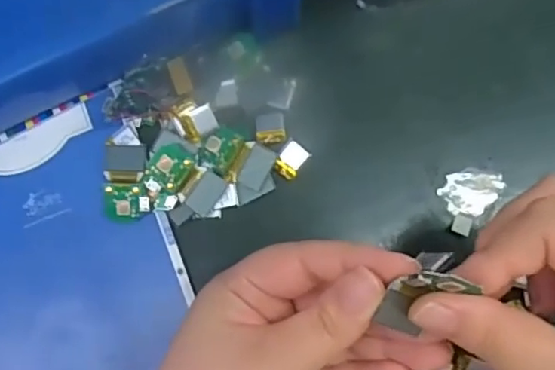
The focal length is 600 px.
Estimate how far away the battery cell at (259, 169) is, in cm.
29.9
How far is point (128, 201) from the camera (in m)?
0.30
